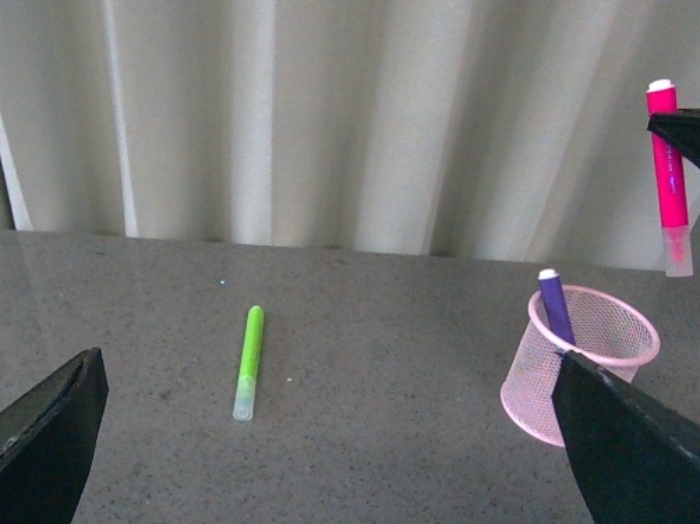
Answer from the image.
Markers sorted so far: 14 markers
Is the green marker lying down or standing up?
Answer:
The green marker is lying down on the table.
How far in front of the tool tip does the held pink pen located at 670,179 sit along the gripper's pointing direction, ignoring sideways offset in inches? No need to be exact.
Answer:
8 inches
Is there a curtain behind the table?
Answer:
Yes, a pale curtain hangs behind the table.
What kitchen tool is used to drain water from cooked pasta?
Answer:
A colander
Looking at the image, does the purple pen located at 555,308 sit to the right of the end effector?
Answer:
yes
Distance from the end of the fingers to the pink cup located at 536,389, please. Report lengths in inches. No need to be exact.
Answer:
15 inches
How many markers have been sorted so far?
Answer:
14 markers
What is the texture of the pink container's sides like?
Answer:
Its sides are a fine mesh with lots of tiny holes.
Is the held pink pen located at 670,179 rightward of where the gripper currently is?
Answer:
yes
